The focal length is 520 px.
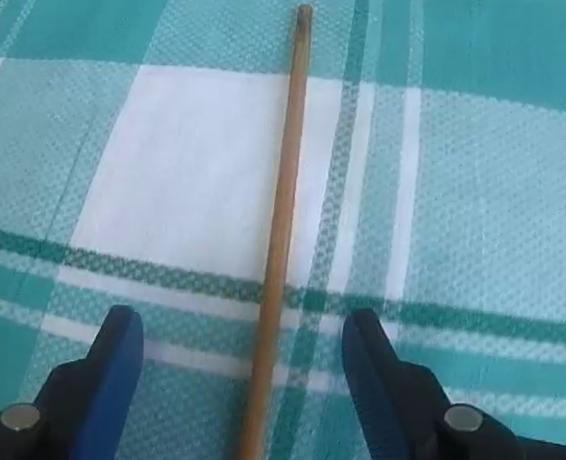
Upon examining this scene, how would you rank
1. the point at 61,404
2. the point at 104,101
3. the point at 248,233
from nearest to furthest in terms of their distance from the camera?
the point at 61,404 < the point at 248,233 < the point at 104,101

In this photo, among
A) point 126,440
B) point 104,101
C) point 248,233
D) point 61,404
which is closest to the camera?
point 61,404

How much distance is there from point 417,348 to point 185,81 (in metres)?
0.120

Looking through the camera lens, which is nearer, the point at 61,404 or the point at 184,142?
the point at 61,404

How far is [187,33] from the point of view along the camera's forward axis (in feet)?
0.618

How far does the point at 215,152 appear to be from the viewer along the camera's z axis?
16.8 centimetres

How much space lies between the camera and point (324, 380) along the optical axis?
0.139 meters

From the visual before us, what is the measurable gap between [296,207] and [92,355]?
0.265 ft

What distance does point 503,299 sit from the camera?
14.4 cm

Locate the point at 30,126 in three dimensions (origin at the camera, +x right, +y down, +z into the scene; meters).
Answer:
(-0.095, -0.038, 0.176)

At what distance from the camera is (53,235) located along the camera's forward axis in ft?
0.519

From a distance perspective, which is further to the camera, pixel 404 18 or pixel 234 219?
pixel 404 18

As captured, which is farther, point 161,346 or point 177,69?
point 177,69

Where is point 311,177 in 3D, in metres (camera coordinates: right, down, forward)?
(0.009, -0.016, 0.162)

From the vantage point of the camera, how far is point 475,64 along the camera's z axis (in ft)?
0.578

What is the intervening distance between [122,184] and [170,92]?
0.129 ft

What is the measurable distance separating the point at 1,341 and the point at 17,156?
0.226 ft

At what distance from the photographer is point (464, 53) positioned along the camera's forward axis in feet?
0.585

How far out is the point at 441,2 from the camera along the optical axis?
0.189m

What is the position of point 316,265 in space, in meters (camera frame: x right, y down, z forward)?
(0.010, 0.010, 0.151)

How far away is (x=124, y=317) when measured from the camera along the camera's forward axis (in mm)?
115

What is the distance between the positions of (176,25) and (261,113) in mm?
57
